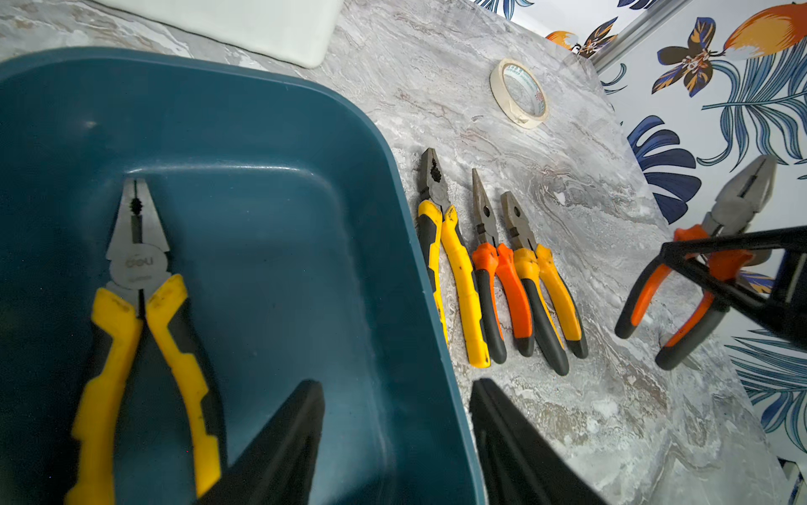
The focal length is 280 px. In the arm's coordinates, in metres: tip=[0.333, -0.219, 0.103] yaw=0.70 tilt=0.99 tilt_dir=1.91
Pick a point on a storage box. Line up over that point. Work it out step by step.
Storage box: pixel (305, 131)
Going straight down, the gripper lands at: (329, 388)
Offset right in the picture ≈ -0.038 m
Offset up in the picture ≈ 0.134 m
Picture right, in the arm's axes = (cos(yaw), sin(yaw)) = (cos(0.70), sin(0.70)) = (0.765, 0.644)
Picture up, in the arm's axes = (-sin(yaw), cos(yaw)) = (-0.644, 0.765)
Move = offset right × picture right + offset up × picture up = -0.038 × (0.765, 0.644) + 0.134 × (-0.644, 0.765) = (-0.115, 0.078) m
Goal = tip + move = (0.333, -0.219) + (-0.115, 0.078) = (0.218, -0.141) m
Length of the move = √((-0.115)² + 0.078²) = 0.139 m
Lined up before the move (within 0.02 m)? 0.139 ≥ 0.02, so no
